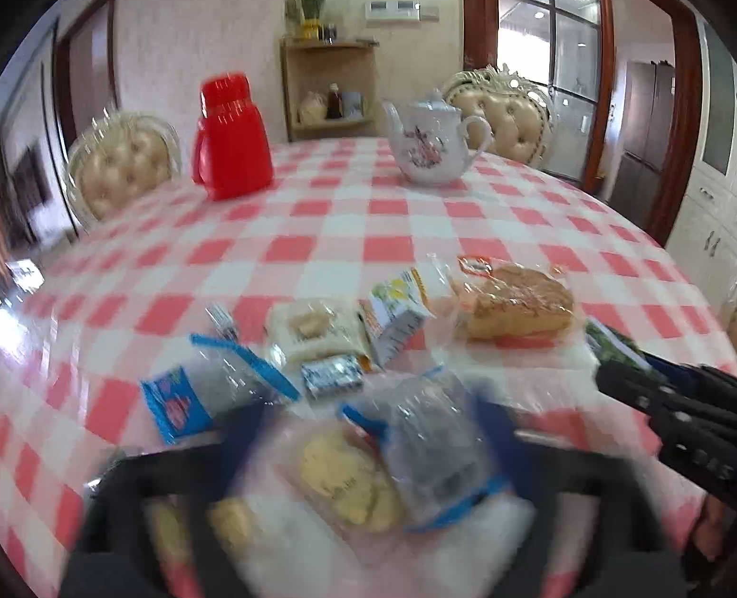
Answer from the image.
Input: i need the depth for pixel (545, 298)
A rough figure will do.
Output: I'd say 19 cm.
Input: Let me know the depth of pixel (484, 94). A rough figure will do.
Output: I'd say 96 cm.
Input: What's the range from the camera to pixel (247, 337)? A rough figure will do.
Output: 22 cm, roughly.
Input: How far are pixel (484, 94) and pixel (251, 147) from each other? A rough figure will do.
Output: Best guess: 107 cm.
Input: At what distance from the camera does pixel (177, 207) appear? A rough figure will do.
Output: Close to 47 cm.
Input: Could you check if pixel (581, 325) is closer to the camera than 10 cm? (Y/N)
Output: N
